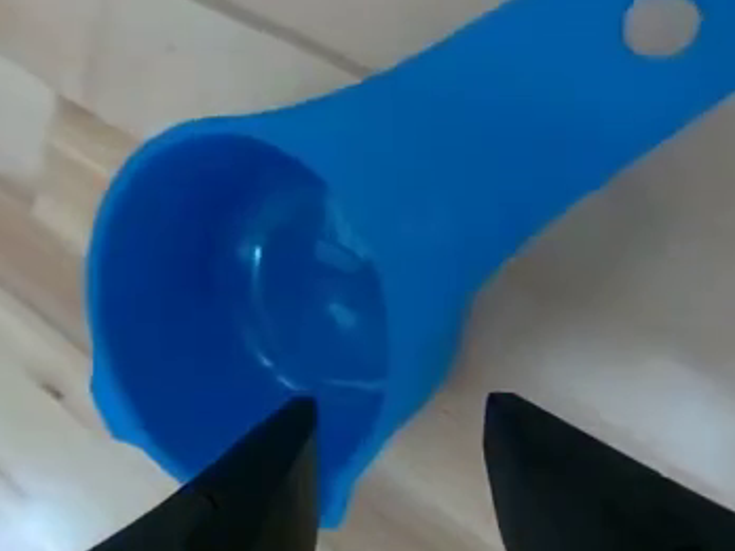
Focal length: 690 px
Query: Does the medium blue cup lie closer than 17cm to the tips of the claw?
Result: yes
